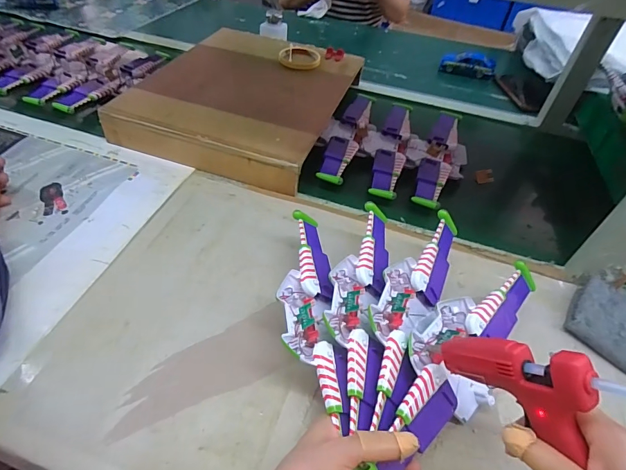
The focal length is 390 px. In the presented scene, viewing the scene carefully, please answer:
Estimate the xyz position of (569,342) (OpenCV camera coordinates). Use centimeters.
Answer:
(30.6, 12.9, 47.5)

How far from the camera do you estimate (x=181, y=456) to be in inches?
13.93

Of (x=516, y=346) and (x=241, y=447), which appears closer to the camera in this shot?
(x=516, y=346)

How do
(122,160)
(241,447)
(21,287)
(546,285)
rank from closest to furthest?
(241,447) < (21,287) < (546,285) < (122,160)

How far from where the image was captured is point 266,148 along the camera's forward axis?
0.60m

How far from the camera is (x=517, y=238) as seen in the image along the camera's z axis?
89.4 cm

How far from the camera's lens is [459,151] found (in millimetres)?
732

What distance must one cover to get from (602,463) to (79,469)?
0.41m

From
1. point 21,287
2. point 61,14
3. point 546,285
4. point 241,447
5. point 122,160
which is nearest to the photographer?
point 241,447

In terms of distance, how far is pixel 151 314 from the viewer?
450 millimetres

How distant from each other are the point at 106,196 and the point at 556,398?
1.967 ft

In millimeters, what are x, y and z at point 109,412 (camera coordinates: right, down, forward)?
(-200, 174, 372)

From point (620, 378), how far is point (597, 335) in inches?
2.03

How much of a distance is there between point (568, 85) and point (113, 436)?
94.5 cm

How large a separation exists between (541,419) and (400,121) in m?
0.60

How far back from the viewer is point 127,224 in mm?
545

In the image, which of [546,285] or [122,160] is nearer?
[546,285]

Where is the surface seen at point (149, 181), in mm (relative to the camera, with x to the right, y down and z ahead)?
(-263, -85, 612)

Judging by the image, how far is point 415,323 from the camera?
43.5 cm

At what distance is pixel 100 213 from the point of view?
558 mm

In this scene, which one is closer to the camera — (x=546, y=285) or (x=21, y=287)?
(x=21, y=287)

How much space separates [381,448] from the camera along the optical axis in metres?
0.32

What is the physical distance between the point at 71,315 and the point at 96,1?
4.052 ft
